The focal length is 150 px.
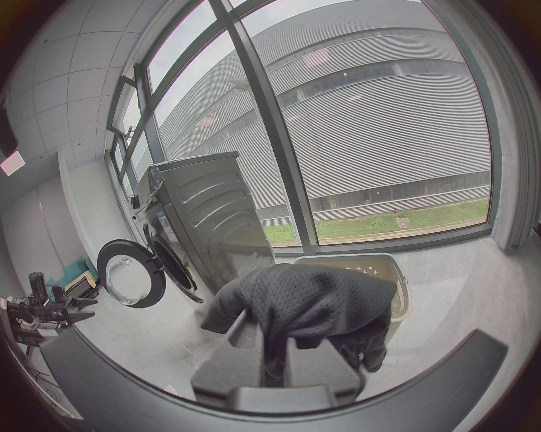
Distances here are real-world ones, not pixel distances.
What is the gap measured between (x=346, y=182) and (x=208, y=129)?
1.14 m

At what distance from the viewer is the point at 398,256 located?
0.73m

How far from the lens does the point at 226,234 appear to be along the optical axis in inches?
21.25

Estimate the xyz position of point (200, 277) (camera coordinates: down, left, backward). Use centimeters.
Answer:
(20.4, 22.6, -42.9)

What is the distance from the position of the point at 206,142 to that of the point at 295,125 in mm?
784

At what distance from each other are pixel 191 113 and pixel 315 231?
4.962 ft

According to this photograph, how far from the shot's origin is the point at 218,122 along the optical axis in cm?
100.3

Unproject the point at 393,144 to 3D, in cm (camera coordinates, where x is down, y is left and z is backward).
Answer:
(-41.1, -71.5, -63.7)

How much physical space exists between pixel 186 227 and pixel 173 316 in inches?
39.04

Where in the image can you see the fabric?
(316,297)

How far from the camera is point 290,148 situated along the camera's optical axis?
0.88 m

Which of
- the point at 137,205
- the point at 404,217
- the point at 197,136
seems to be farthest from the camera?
the point at 197,136

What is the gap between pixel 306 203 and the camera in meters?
0.98

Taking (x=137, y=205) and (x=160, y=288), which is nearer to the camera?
(x=137, y=205)

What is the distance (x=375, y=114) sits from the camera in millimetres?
612

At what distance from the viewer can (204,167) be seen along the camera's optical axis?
1.597 ft

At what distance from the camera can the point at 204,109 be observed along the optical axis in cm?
100.5

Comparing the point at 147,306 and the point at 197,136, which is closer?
the point at 147,306
